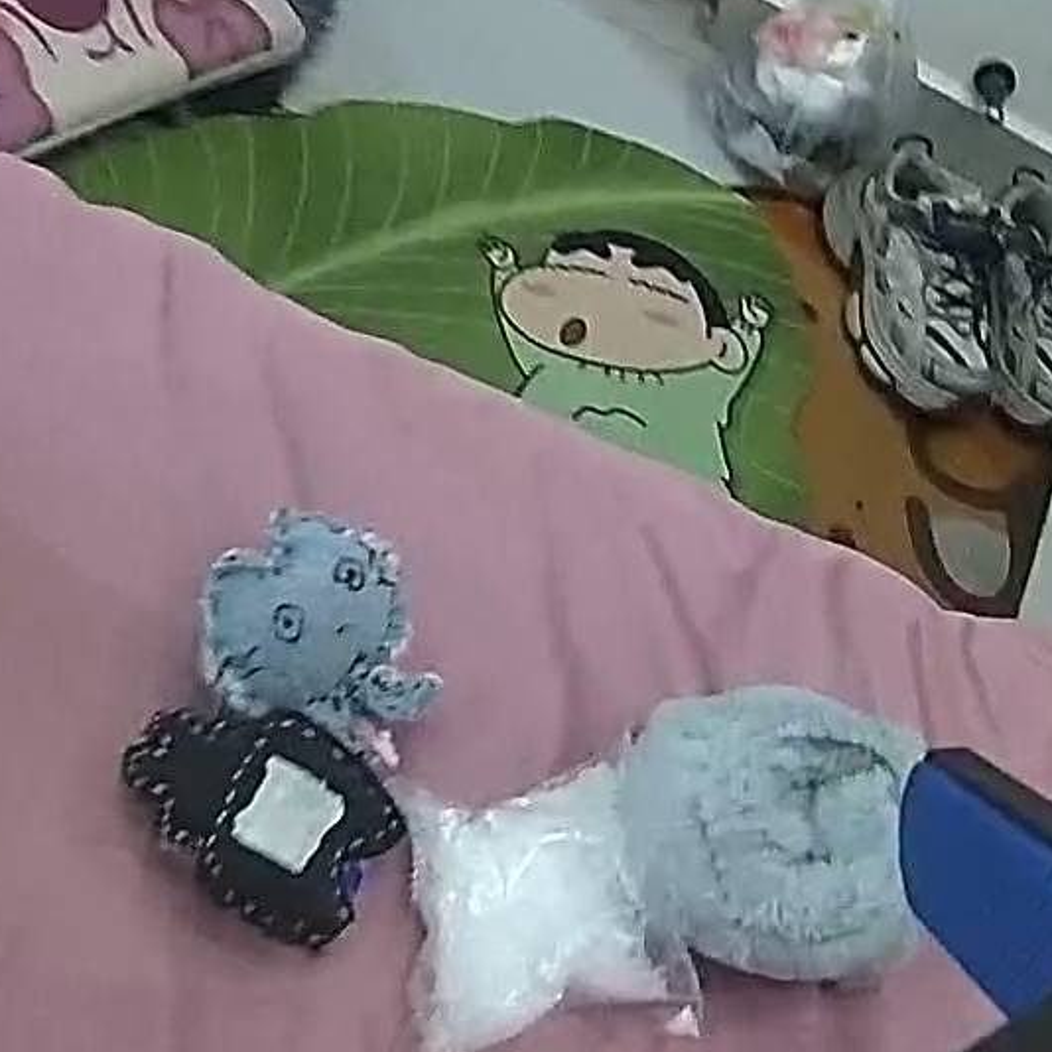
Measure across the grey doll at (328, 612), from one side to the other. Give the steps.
Actual span ~ 5.3 cm
Edges: (295, 717), (357, 526)
Apparent span = sqrt((357 - 295)**2 + (717 - 526)**2) = 201 px
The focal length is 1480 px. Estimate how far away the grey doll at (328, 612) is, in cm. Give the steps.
Depth = focal length * actual span / apparent span = 1480 * 5.3 / 201 = 39.0 cm
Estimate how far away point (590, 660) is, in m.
0.428
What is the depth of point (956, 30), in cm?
128.3
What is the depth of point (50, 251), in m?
0.449
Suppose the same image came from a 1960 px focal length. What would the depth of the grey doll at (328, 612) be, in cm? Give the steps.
Depth = focal length * actual span / apparent span = 1960 * 5.3 / 201 = 51.7 cm
